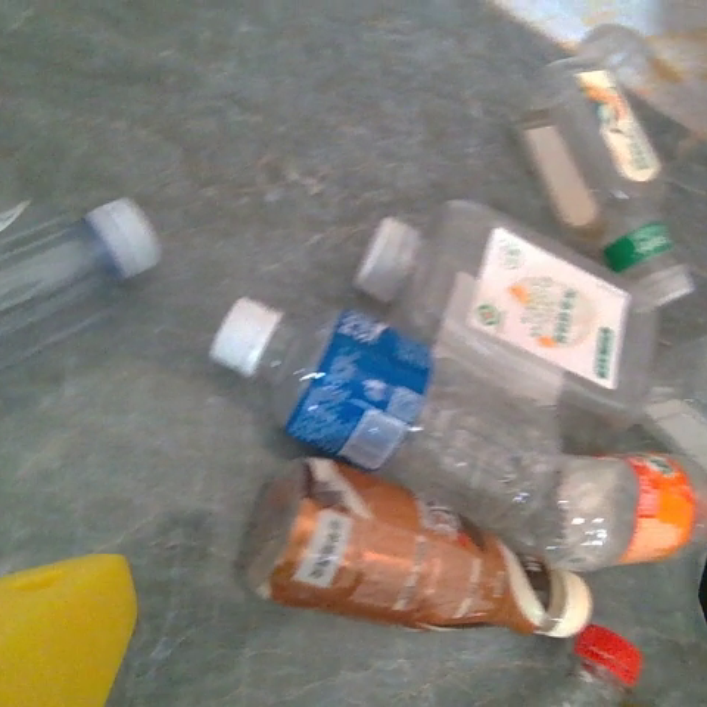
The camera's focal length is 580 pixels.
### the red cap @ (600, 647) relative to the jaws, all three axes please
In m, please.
Right: 0.087 m, then down: 0.168 m, then forward: 0.115 m

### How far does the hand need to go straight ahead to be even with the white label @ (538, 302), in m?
0.213 m

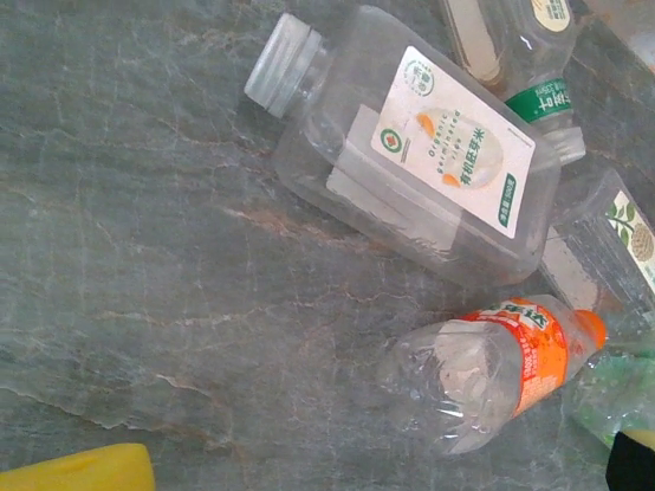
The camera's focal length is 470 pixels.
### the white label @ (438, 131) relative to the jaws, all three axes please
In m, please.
Right: 0.027 m, then up: 0.041 m, then forward: 0.158 m

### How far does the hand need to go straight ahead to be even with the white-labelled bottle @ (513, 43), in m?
0.232 m

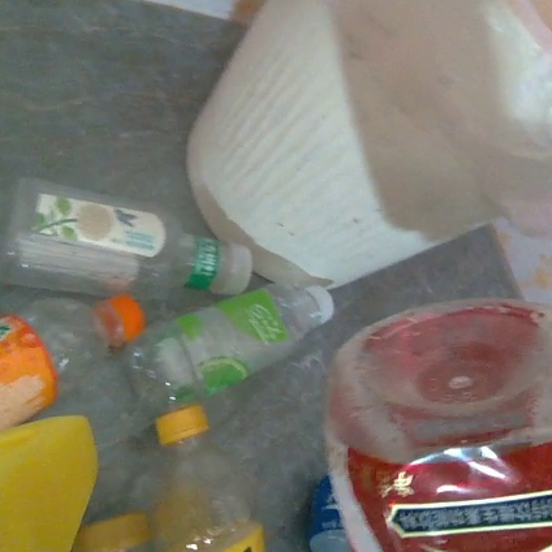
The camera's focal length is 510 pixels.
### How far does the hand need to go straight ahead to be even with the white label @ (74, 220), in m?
0.214 m

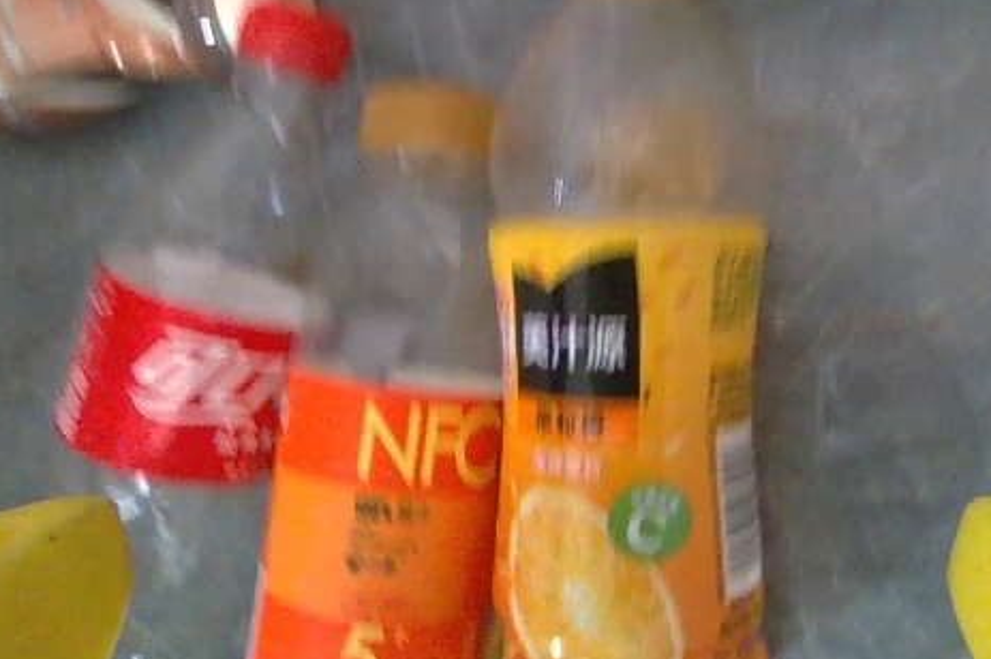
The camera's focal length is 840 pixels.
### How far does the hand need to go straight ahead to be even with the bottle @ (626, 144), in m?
0.095 m

